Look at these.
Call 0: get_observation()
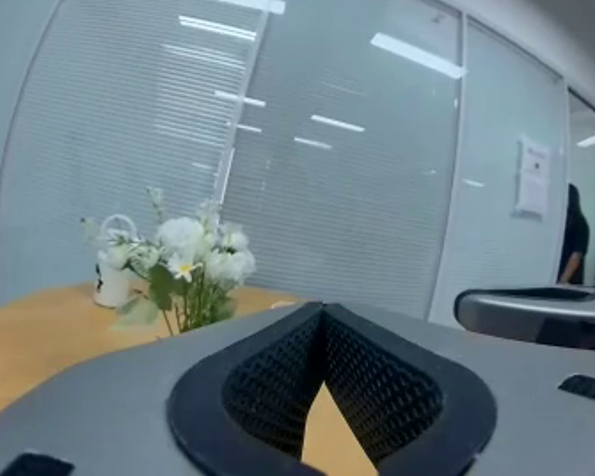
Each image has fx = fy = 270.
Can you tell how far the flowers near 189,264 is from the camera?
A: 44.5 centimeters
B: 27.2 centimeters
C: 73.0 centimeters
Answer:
B
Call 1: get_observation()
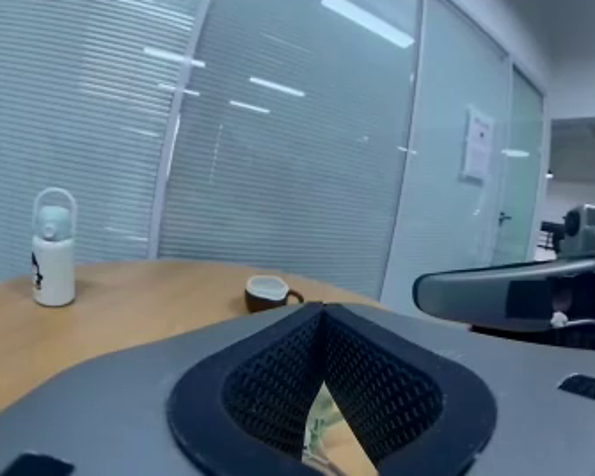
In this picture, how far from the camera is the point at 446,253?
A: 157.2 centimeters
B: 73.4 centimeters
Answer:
A
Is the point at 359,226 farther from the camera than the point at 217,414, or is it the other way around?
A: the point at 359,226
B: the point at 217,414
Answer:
A
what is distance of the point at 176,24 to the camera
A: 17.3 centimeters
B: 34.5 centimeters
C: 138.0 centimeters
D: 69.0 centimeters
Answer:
D
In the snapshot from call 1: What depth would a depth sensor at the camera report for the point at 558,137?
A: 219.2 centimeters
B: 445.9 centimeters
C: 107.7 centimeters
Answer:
A
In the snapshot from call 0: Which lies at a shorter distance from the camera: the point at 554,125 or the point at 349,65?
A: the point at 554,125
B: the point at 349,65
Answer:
B
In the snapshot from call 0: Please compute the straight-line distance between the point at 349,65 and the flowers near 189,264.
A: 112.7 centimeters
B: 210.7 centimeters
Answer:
A
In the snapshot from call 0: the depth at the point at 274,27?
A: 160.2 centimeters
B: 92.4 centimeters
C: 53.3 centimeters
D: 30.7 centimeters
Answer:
B
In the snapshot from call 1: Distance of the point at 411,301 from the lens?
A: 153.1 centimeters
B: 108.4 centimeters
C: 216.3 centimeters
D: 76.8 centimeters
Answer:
A
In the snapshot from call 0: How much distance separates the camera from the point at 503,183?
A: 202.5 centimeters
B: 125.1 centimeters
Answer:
B
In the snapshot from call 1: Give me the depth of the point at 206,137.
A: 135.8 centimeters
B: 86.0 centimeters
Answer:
B
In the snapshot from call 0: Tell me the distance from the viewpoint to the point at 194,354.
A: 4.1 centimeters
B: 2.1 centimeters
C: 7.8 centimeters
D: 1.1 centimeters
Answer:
C
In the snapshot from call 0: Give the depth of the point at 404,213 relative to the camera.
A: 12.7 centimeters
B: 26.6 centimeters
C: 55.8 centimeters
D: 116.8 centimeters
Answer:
D
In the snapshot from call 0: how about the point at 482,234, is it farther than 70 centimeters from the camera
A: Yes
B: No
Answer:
A
